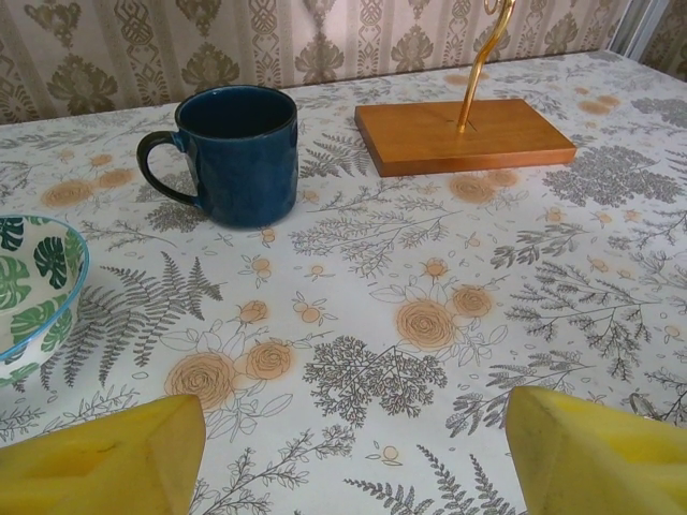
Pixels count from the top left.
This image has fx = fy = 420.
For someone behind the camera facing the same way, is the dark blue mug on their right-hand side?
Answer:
no
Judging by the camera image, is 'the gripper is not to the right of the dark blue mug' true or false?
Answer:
false
